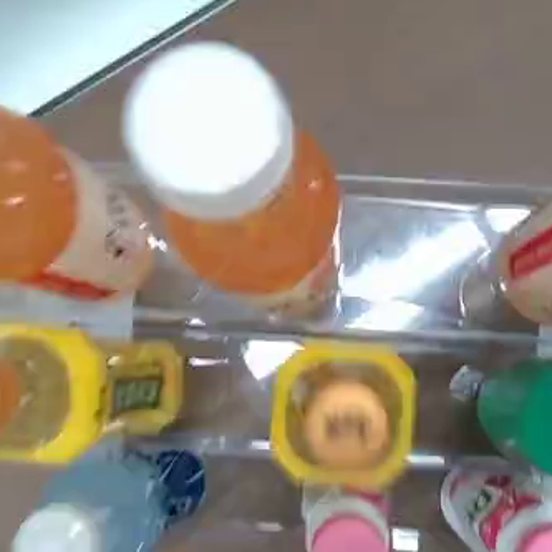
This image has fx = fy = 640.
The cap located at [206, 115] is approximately 0.038 m in width.
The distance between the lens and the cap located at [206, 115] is 0.150 m.
